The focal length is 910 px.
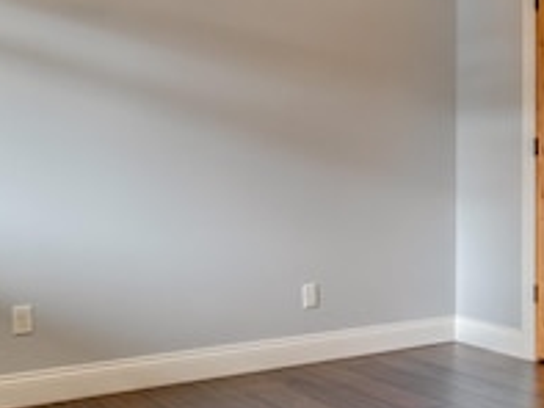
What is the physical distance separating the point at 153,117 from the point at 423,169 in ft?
4.90

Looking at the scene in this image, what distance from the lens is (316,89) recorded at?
464cm

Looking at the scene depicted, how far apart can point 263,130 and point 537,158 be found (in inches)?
53.6

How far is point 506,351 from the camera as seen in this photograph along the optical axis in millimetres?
4636

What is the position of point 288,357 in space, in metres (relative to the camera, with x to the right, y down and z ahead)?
(0.10, 0.76, 4.61)

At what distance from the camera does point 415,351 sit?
4.80 m

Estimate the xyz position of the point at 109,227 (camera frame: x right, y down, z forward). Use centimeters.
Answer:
(-68, 10, 424)

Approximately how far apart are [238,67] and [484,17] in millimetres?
1363

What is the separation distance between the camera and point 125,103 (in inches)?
166

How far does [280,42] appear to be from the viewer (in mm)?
4546

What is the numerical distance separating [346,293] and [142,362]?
107 centimetres

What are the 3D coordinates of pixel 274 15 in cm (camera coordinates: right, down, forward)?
(3, -92, 453)

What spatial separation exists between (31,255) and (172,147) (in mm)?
744

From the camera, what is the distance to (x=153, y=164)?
169 inches

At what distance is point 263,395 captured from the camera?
406 cm

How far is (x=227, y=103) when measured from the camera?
444 centimetres

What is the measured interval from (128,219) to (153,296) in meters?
0.37

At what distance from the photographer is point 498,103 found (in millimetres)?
4698
